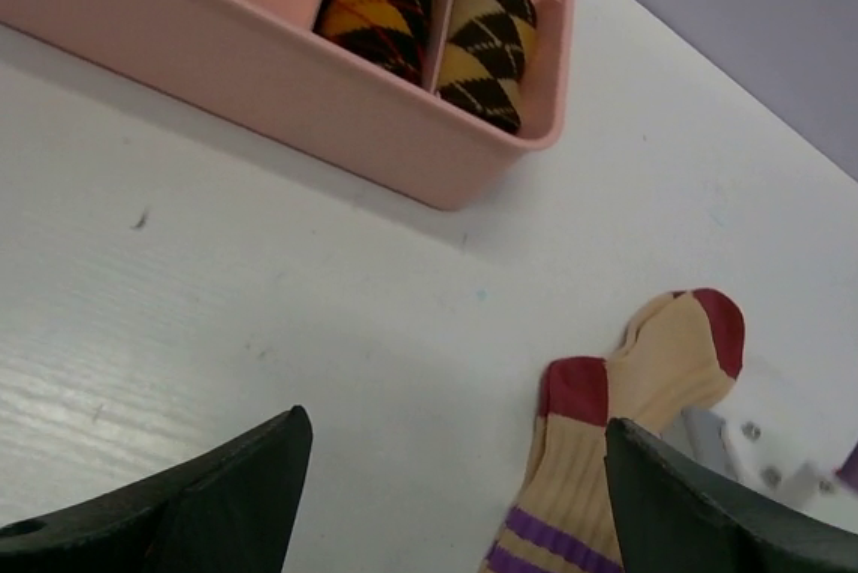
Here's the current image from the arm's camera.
**From the wrist camera view, how far is the sock near (492, 27) from the fingertips? Measure in mm.**
237

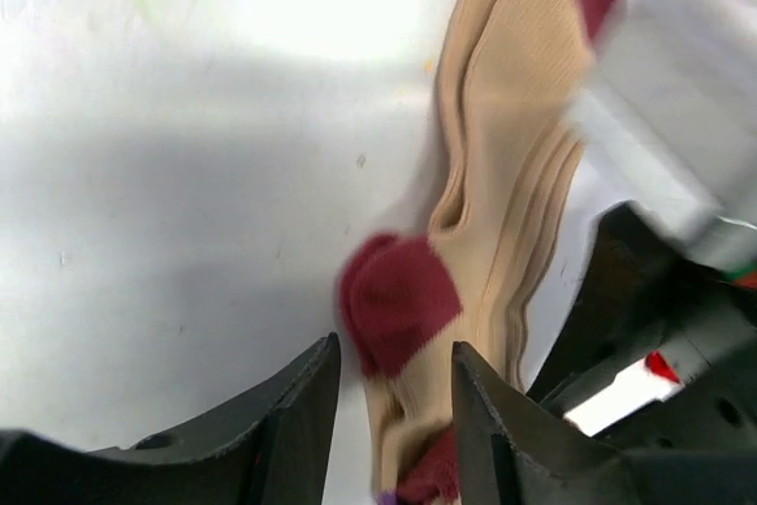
**From the wrist camera view, how far is the sock near (418, 294) from the fingertips? Measure in mm.**
36

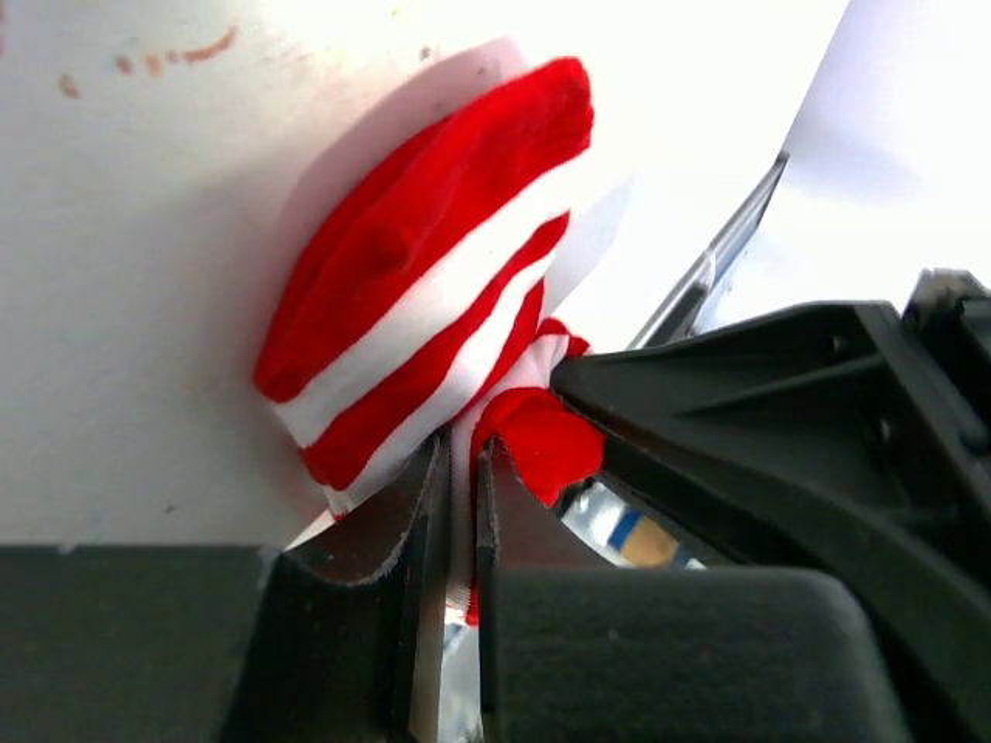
**From the wrist camera view, how far is the red-and-white striped sock near (408, 325) from the fingertips? Measure in mm.**
52

